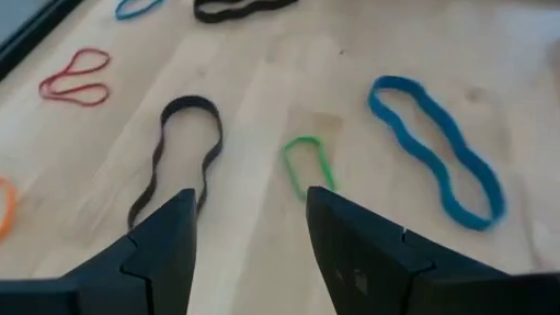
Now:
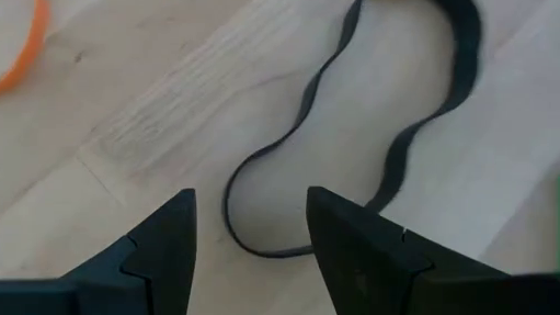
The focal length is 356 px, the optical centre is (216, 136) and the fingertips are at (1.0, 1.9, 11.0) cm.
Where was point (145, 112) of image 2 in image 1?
[80, 213]
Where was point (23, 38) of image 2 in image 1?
[5, 208]
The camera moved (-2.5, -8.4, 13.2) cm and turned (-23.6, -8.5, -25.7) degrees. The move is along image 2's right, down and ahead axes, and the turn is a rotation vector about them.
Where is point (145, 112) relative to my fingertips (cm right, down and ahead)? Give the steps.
In image 1: (80, 213)
Lens distortion: small
With the camera's turn undone = (80, 213) rotated by (23.6, 8.5, 25.7) degrees = (147, 14)
Disparity in y = 14 - 112 = -98 px
Pixels from centre = 14 - 136 = -122 px
Depth = (focal length * move down - pixels from centre * move ahead) / disparity = (356 * (-8.4) - (-122) * 13.2) / (-98) = (-2990.4 - (-1610.4)) / (-98) = -1380 / (-98) = 14.1 cm
Right of the camera = (x - centre x) * depth / focal length = (145 - 216) * 14.1 / 356 = -2.8 cm
Down from the camera = (y - centre y) * depth / focal length = (112 - 136) * 14.1 / 356 = -1.0 cm
Offset = (right, down, depth) - fingertips = (-2.8, -1.0, 14.1) - (1.0, 1.9, 11.0) = (-3.8, -2.9, 3.1) cm
Between the fingers? no
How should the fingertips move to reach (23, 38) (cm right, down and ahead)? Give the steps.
In image 1: (5, 208)
Lens distortion: small
With the camera's turn undone = (5, 208) rotated by (23.6, 8.5, 25.7) degrees = (84, -22)
Disparity in x = 84 - 23 = 61 px
Pixels from centre = 84 - 216 = -132 px
Depth = (focal length * move right - pixels from centre * move ahead) / disparity = (356 * (-2.5) - (-132) * 13.2) / 61 = (-890 - (-1742.4)) / 61 = 852.4 / 61 = 14.0 cm
Right of the camera = (x - centre x) * depth / focal length = (23 - 216) * 14.0 / 356 = -7.6 cm
Down from the camera = (y - centre y) * depth / focal length = (38 - 136) * 14.0 / 356 = -3.9 cm
Offset = (right, down, depth) - fingertips = (-7.6, -3.9, 14.0) - (1.0, 1.9, 11.0) = (-8.6, -5.8, 3.0) cm
Between the fingers? no
